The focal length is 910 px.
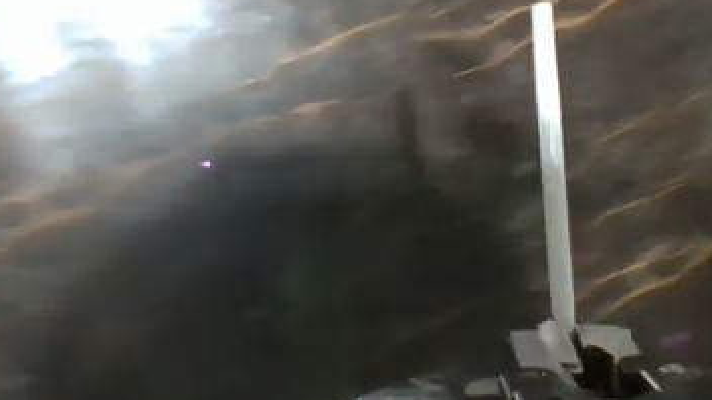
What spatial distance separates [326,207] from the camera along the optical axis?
44.9cm

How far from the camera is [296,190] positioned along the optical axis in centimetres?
44.7

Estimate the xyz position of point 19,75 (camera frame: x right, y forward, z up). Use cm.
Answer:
(-15.6, 43.3, 5.8)

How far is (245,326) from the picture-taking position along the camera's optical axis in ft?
1.518

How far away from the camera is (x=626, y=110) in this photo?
17.32 inches

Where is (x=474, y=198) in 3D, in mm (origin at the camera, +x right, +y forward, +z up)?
(58, 449, 0)

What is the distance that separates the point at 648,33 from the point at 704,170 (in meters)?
0.075

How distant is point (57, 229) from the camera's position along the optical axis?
45.1 cm

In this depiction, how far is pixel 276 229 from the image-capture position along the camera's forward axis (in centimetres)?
45.2

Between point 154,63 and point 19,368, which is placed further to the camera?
point 19,368

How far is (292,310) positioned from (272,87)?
0.365ft

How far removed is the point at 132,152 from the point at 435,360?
0.182 m

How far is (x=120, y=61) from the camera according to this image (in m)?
0.432

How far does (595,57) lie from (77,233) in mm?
264

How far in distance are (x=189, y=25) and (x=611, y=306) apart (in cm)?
25.0

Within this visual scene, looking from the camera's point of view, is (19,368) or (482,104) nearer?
(482,104)

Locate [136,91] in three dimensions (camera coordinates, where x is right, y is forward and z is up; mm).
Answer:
(-103, 435, 51)

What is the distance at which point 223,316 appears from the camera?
1.513 feet

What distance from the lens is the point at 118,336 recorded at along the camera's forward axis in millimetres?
464

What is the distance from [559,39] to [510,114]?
0.140 ft
